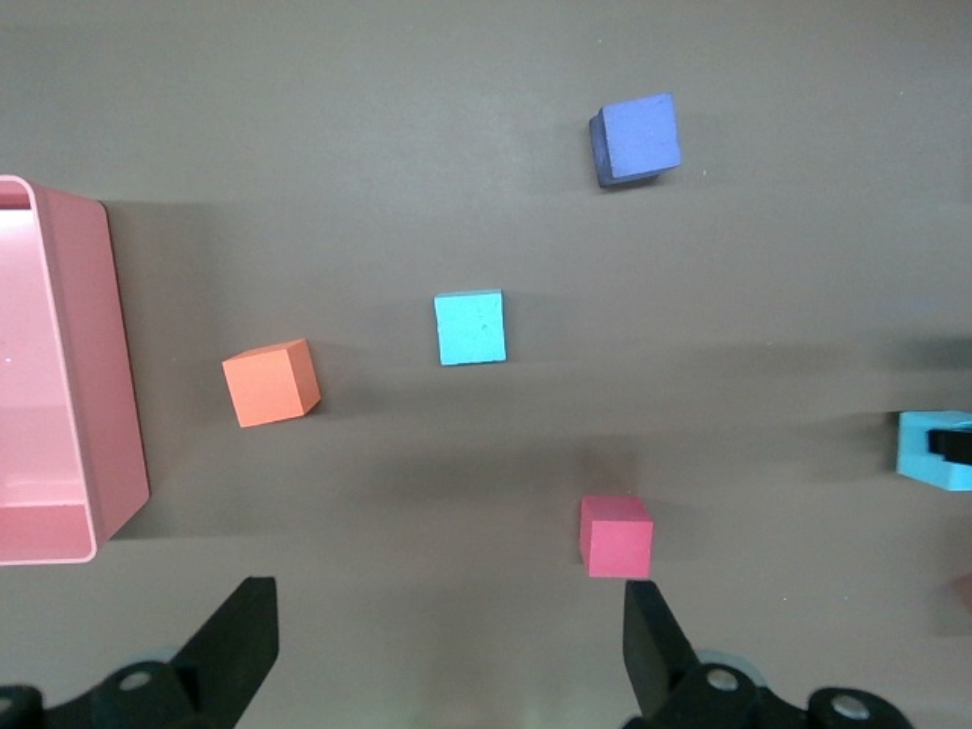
From the camera's view, the space between the bottom block @ [615, 523] and the small sky-blue foam cube @ [919, 463] lies on which side of the bottom block @ [615, 523], left or right?
(a) left (b) right
(b)
Which edge of the photo, right or left, is the small sky-blue foam cube @ [919, 463] nearer to?
(a) right (b) left
(a)
Where should a robot be, left or right of the blue block @ [632, 132], to push it away from the side edge of the picture it's nearest?
(a) left (b) right
(b)
